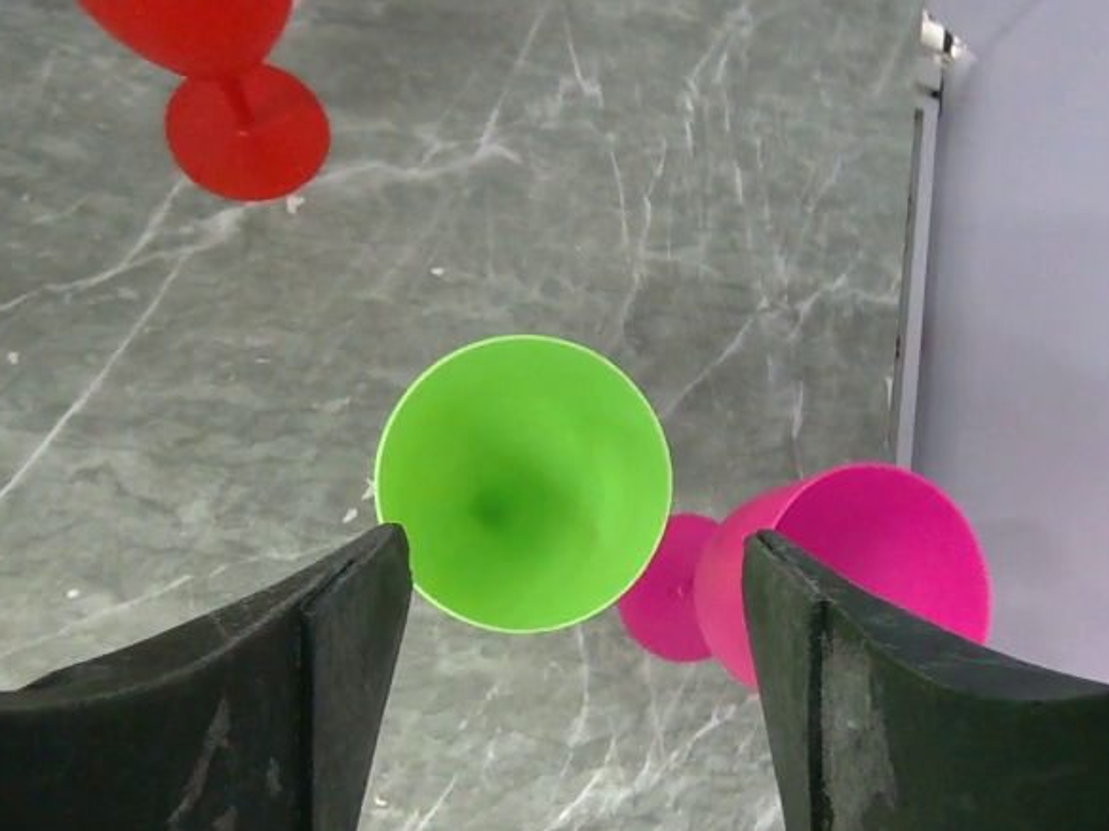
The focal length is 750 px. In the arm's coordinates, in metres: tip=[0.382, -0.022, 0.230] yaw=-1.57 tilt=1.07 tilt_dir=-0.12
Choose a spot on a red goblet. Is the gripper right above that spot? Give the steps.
Red goblet: pixel (250, 134)
Where the gripper would land: (508, 556)
Offset right in the image ≈ -0.127 m
Offset up in the image ≈ 0.204 m
Image right, in the arm's axes = (cos(yaw), sin(yaw)) = (cos(-1.57), sin(-1.57)) = (0.001, -1.000)
Image up, in the arm's axes = (-sin(yaw), cos(yaw)) = (1.000, 0.001)
Move = offset right × image right + offset up × image up = -0.127 × (0.001, -1.000) + 0.204 × (1.000, 0.001) = (0.204, 0.127) m
Target = tip + move = (0.382, -0.022) + (0.204, 0.127) = (0.586, 0.105) m
Distance to move = √(0.204² + 0.127²) = 0.240 m
Lined up (within 0.02 m)? 0.240 ≥ 0.02, so no
